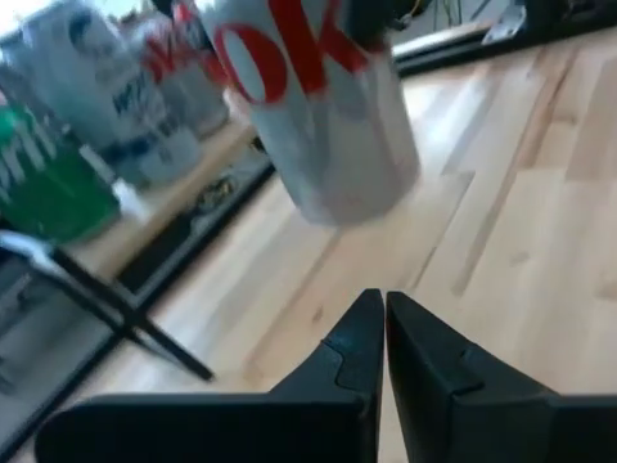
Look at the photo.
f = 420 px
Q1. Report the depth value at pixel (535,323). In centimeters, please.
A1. 26.4 cm.

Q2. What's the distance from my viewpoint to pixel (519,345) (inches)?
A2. 10.2 in.

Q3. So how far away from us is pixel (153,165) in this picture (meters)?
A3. 0.389 m.

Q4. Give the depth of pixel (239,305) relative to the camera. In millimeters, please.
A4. 453 mm.

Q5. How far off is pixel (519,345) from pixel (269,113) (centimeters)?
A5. 21.7 cm.

